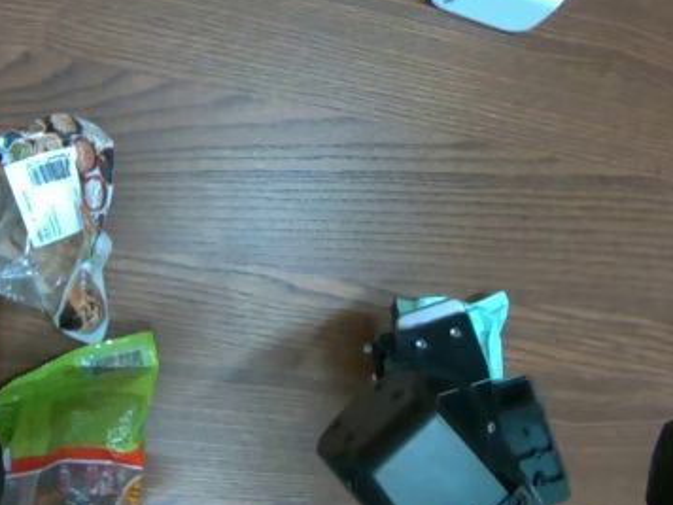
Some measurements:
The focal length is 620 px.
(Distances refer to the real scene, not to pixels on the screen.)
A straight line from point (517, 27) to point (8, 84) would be 15 inches long.
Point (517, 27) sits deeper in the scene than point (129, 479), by 3 inches.
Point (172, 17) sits 16 inches from the camera.
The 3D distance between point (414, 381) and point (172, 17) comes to 12 inches.
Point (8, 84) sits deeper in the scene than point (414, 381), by 5 inches.
